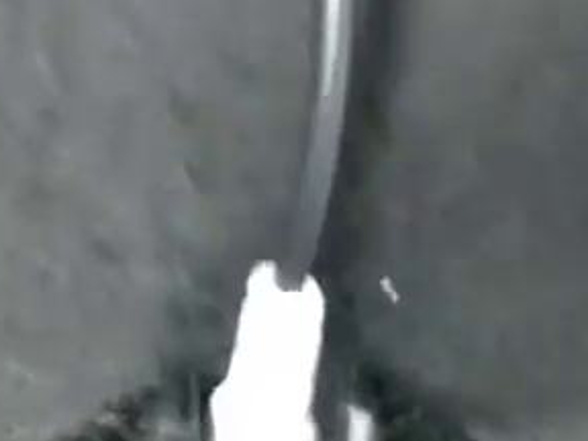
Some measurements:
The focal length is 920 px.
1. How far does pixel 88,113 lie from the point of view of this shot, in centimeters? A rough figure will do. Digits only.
10
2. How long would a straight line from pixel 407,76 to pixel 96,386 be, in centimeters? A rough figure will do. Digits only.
6
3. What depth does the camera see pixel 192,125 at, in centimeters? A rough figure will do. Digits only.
10
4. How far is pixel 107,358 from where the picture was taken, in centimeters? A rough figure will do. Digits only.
12
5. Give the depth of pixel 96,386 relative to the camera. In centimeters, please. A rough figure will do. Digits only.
12
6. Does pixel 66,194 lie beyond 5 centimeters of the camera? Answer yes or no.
Yes.
